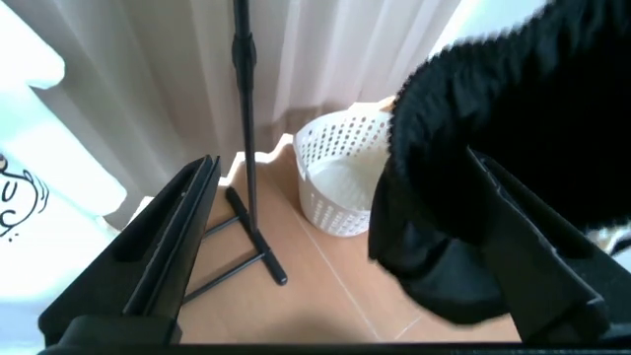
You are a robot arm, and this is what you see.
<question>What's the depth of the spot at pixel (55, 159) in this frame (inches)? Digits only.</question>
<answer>22</answer>
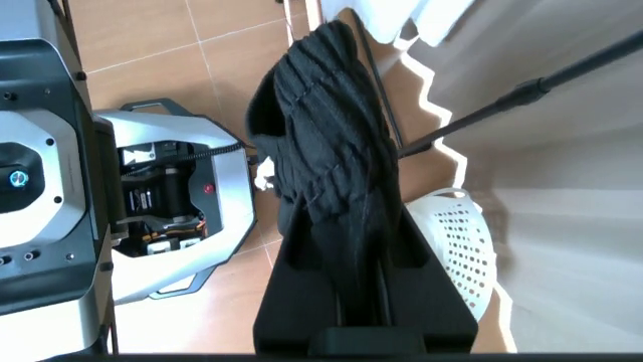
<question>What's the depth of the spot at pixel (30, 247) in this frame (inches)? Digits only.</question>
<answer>13</answer>
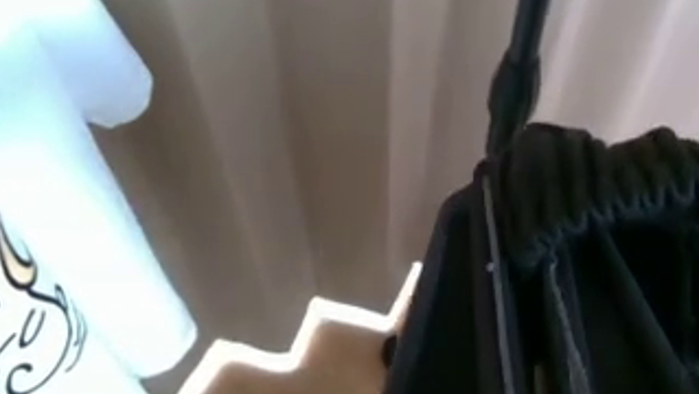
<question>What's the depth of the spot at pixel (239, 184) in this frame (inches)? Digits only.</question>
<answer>34</answer>
